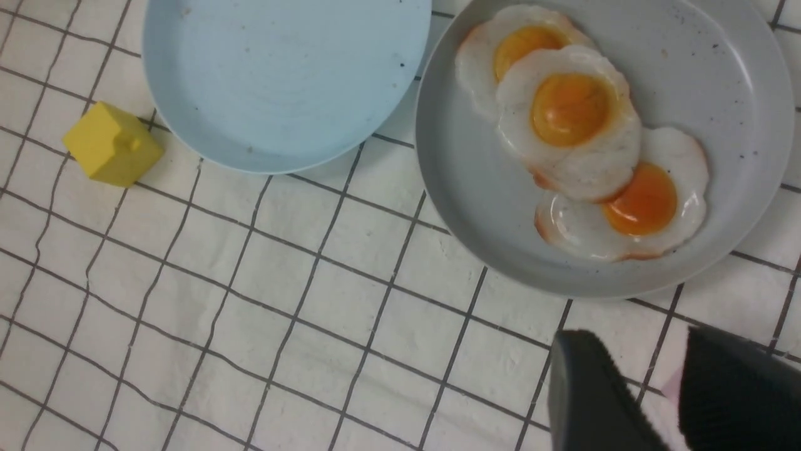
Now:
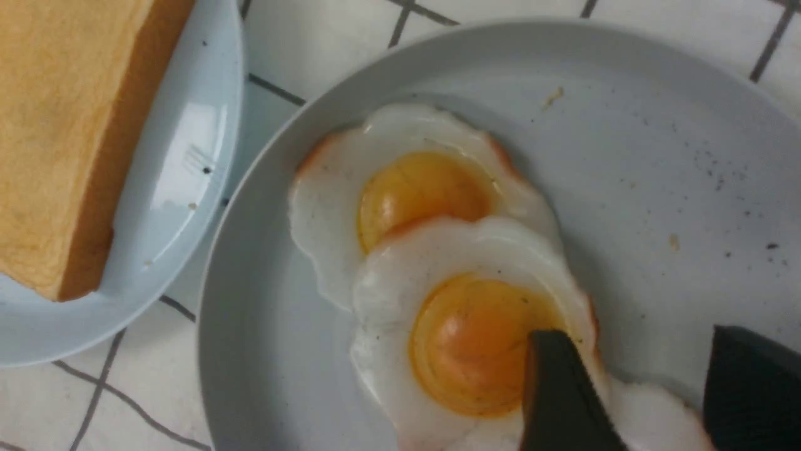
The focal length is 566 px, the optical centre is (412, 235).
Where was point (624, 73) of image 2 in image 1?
out of view
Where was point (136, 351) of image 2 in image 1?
[365, 170]
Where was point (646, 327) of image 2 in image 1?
[658, 98]
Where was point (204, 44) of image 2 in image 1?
out of view
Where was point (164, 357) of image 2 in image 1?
[383, 167]
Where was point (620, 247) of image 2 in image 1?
[637, 60]
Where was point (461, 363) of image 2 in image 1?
[561, 112]
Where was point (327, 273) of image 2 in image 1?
[478, 96]
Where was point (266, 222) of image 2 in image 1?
[443, 74]
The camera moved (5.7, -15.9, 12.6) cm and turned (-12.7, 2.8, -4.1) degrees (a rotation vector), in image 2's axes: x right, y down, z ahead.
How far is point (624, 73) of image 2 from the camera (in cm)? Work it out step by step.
Match in image 1: out of view, so can't triangulate
Estimated depth ≈ 15.6 cm
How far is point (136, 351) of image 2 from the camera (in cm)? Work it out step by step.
Match in image 1: (365, 170)
Lens distortion: small
Corrected for the turn = (365, 170) rotated by (12.7, -2.8, 4.1) degrees = (343, 32)
Shift in y = 32 - 351 = -319 px
Pixels from centre = 32 - 235 = -203 px
Depth = (focal length * move down - pixels from centre * move ahead) / shift = (566 * (-15.9) - (-203) * 12.6) / (-319) = (-8999.4 - (-2557.8)) / (-319) = -6441.6 / (-319) = 20.2 cm
